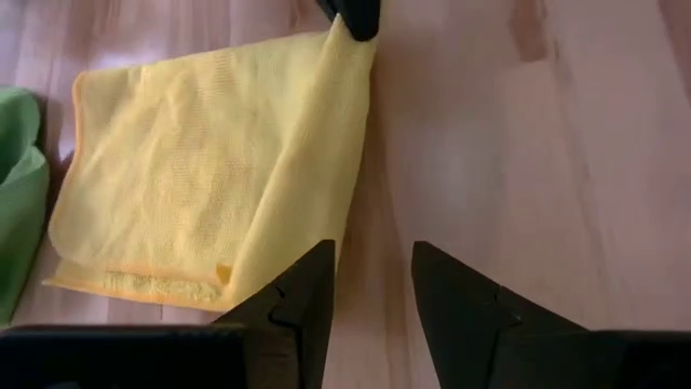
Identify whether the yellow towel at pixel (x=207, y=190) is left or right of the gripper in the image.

left

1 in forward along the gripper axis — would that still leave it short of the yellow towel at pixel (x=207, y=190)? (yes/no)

Yes

